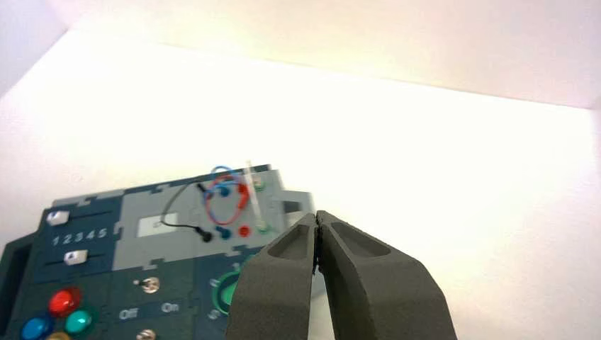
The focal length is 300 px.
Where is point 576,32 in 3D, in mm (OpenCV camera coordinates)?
(381, -190, 407)

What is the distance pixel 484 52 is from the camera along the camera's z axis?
0.466 m

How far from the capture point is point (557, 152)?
46.6cm

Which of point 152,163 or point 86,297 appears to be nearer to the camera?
point 86,297

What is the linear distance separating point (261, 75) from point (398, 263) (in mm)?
575

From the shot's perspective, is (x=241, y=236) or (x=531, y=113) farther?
(x=531, y=113)

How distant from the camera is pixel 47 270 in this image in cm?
35.6

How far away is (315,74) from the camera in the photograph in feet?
1.942

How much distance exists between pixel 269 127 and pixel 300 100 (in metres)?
0.080

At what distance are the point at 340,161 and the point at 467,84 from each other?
0.267 meters

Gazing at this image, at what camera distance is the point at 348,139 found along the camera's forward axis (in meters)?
0.512

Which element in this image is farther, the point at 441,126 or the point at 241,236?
the point at 441,126

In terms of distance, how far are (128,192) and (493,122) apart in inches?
22.67

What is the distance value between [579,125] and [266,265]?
628 mm

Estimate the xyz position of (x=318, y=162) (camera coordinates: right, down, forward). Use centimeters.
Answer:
(3.7, -1.5, 49.6)

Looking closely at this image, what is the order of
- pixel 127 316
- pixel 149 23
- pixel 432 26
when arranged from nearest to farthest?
pixel 127 316
pixel 432 26
pixel 149 23

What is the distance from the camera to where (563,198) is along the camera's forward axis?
43.1 cm

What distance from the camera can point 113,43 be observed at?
0.701 metres

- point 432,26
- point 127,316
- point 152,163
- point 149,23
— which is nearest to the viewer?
point 127,316

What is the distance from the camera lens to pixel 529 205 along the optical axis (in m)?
0.430

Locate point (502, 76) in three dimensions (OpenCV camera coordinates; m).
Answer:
(0.340, -0.158, 0.491)

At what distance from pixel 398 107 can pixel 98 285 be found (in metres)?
0.516

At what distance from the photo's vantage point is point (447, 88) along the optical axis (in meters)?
0.544
